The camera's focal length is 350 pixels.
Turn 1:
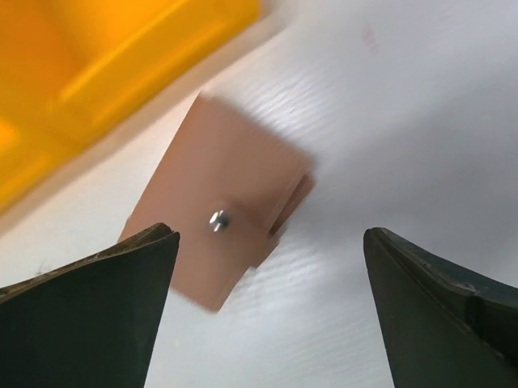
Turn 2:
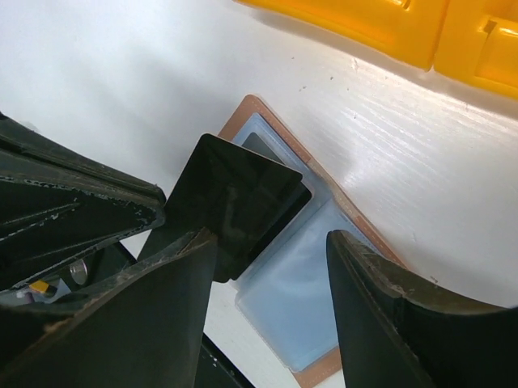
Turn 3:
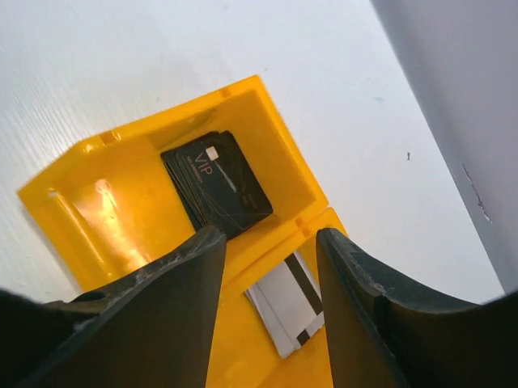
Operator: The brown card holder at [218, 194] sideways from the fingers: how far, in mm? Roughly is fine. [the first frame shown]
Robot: 30 to the left
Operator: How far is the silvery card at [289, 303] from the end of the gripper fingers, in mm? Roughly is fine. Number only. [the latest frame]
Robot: 194
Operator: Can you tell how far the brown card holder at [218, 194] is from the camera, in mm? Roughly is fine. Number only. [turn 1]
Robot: 198
